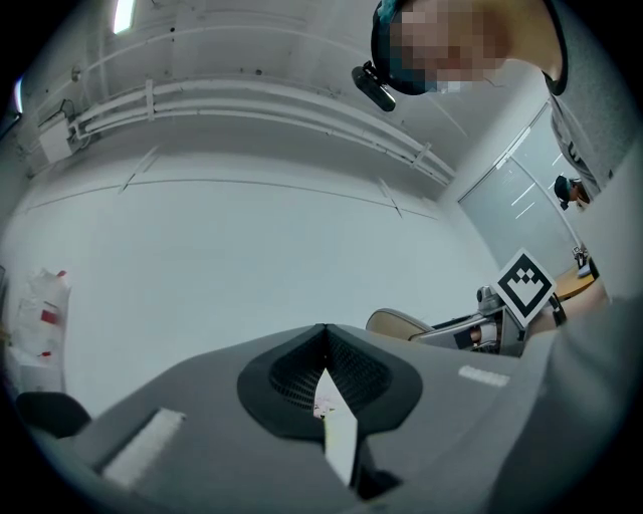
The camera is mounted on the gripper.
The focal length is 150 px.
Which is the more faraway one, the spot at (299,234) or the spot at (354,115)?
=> the spot at (354,115)
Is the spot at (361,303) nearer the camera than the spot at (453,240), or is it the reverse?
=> the spot at (361,303)
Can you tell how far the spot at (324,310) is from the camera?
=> 0.684 m
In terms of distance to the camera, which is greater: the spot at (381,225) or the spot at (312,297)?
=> the spot at (381,225)
